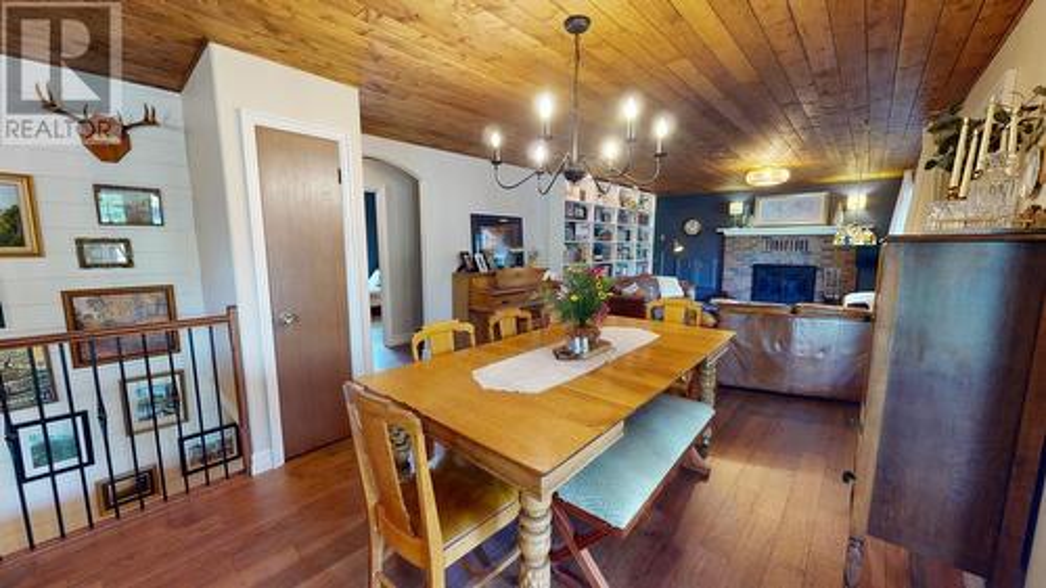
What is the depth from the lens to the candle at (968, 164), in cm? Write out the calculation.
Opposite edges: (977, 129), (962, 198)
True size across the view ≈ 26.8 cm
Apparent size = √((977 - 962)² + (198 - 129)²) = 71 px
Focal length ≈ 390 px
Depth = focal length × true size / apparent size = 390 × 26.8 / 71 = 147.2 cm
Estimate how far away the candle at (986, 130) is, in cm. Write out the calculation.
Opposite edges: (994, 98), (978, 171)
True size across the view ≈ 26.7 cm
Apparent size = √((994 - 978)² + (171 - 98)²) = 75 px
Depth = focal length × true size / apparent size = 390 × 26.7 / 75 = 138.8 cm
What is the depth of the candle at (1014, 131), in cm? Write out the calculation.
Opposite edges: (1015, 103), (1011, 154)
True size across the view ≈ 17.3 cm
Apparent size = √((1015 - 1011)² + (154 - 103)²) = 51 px
Depth = focal length × true size / apparent size = 390 × 17.3 / 51 = 132.3 cm
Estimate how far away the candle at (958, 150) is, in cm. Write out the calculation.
Opposite edges: (967, 118), (953, 189)
True size across the view ≈ 28.5 cm
Apparent size = √((967 - 953)² + (189 - 118)²) = 72 px
Depth = focal length × true size / apparent size = 390 × 28.5 / 72 = 154.4 cm
